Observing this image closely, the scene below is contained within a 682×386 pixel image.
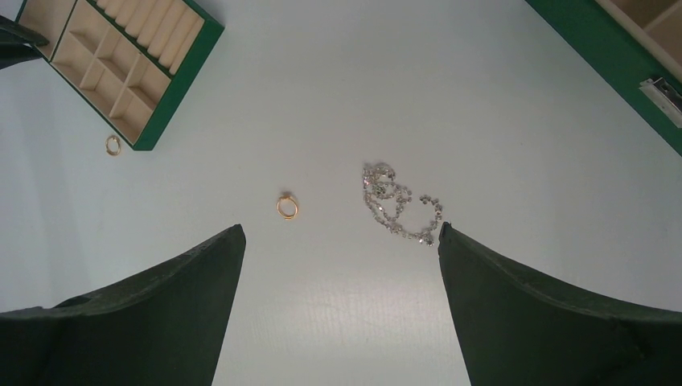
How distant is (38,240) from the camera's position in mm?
450

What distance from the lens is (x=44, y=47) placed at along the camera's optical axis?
385 mm

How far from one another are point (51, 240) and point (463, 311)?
0.53 meters

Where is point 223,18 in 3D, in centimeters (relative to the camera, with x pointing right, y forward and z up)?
(-11.6, 33.3, 16.9)

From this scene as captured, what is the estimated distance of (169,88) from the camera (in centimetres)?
33.9

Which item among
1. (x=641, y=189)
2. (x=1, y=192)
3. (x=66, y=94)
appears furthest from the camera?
(x=1, y=192)

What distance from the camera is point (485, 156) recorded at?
0.28m

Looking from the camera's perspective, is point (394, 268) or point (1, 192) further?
point (1, 192)

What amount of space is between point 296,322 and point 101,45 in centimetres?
34.9

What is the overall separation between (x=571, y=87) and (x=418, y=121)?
4.49 inches

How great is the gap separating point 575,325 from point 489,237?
237 mm

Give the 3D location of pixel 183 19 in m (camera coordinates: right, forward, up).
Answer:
(-0.151, 0.324, 0.163)

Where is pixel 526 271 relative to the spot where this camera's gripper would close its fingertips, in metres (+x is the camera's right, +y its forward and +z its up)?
(0.053, -0.053, -0.005)

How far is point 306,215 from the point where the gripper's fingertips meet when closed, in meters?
0.18

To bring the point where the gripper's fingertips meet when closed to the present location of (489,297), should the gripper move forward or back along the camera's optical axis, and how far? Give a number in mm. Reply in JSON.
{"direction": "back", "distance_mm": 52}

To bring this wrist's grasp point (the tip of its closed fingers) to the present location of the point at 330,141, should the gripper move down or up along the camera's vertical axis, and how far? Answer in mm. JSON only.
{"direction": "up", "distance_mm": 64}

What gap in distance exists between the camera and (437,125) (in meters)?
0.29

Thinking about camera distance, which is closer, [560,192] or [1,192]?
[560,192]

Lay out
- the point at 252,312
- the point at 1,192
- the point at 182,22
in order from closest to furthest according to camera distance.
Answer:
1. the point at 182,22
2. the point at 252,312
3. the point at 1,192

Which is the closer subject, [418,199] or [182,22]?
[418,199]

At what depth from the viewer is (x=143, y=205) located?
390 millimetres

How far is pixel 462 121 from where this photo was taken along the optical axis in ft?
0.92

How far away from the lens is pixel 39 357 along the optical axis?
0.05m

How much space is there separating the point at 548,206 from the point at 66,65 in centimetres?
50.0

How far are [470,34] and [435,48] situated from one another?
0.091 ft

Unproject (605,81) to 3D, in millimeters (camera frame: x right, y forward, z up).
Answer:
(190, 249, 81)

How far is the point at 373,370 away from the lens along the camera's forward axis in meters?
0.33
